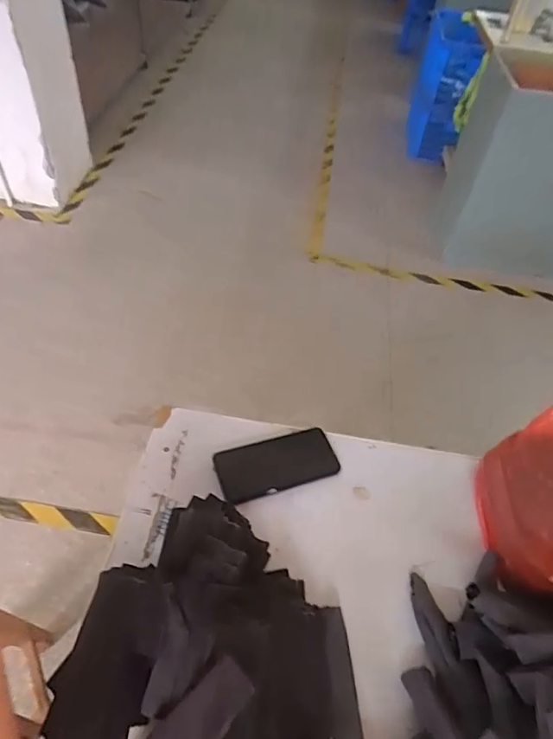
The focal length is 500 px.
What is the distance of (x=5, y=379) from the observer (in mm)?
1654

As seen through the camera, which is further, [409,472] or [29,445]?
[29,445]

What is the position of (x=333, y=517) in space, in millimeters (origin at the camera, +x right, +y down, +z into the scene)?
(74, 193, 660)

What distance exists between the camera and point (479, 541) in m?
0.631

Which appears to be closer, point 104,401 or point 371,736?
point 371,736

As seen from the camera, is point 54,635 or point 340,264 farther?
point 340,264

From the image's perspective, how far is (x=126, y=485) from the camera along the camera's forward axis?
1468 mm

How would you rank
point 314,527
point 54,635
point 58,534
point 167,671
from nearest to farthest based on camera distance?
point 167,671
point 314,527
point 54,635
point 58,534

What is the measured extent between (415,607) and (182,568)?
0.891ft

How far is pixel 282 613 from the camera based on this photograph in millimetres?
530

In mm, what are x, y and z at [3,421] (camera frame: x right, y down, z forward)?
(-839, 160, 1543)

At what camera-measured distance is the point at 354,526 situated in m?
0.657

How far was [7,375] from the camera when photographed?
1675 mm

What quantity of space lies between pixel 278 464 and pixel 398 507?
170mm

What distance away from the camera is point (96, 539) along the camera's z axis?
1386mm

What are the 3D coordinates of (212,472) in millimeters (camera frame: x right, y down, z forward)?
(-86, 140, 683)

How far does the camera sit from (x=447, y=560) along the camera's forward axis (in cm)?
62.6

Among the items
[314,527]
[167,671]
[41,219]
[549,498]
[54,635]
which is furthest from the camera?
[41,219]

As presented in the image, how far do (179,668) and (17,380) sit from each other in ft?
4.607

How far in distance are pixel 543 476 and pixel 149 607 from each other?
0.460 metres

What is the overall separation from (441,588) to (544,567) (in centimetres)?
12.4

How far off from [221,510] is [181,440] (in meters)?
0.167

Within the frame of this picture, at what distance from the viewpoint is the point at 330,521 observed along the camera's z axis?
0.655 metres
